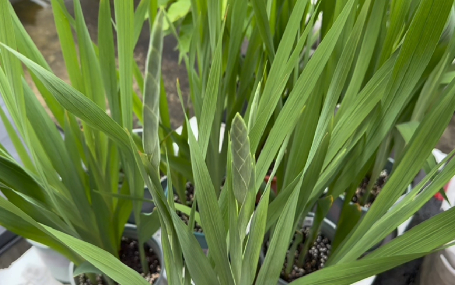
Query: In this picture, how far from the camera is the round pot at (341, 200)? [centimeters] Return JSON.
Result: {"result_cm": 85.4}
